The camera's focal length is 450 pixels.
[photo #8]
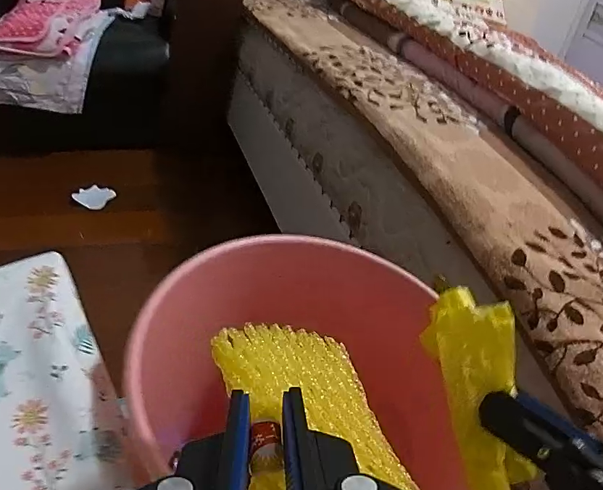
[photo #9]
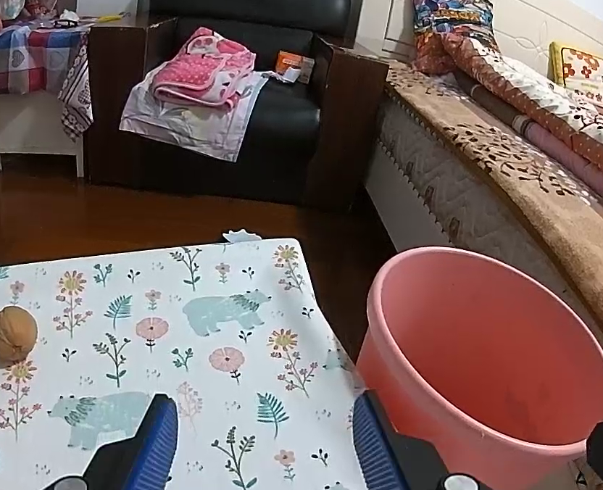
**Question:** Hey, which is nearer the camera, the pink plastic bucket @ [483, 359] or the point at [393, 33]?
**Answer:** the pink plastic bucket @ [483, 359]

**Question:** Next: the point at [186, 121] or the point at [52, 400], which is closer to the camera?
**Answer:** the point at [52, 400]

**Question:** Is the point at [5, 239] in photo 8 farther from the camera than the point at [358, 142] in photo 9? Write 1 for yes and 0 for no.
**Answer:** 0

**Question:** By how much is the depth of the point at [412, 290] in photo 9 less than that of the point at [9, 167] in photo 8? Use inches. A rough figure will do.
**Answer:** 27 inches

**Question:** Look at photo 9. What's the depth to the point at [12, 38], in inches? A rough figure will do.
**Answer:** approx. 43 inches

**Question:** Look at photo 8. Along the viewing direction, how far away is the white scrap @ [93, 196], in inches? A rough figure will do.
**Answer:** approx. 42 inches

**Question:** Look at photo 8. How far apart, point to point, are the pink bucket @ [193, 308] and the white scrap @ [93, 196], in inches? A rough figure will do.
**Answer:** approx. 37 inches

